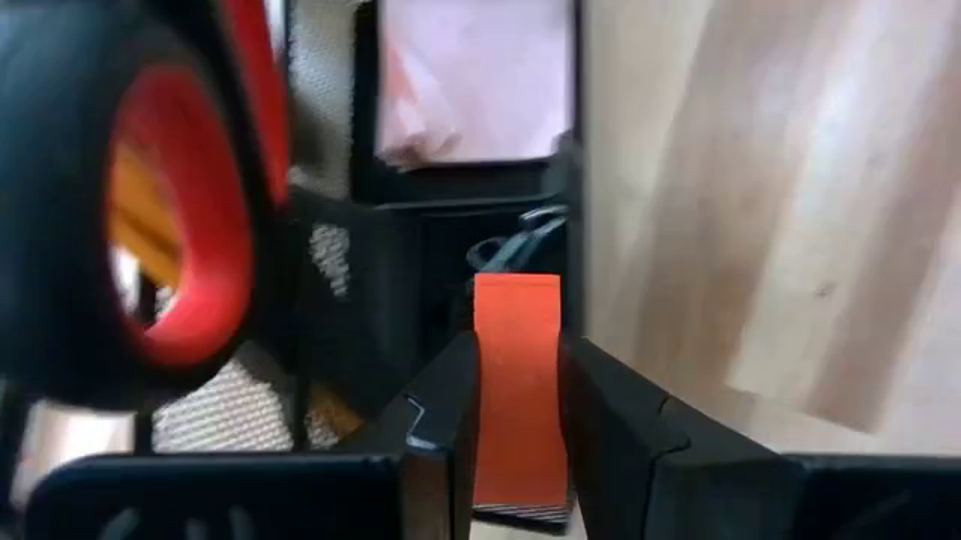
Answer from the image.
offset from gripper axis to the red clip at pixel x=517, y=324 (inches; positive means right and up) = -0.1, 0.5
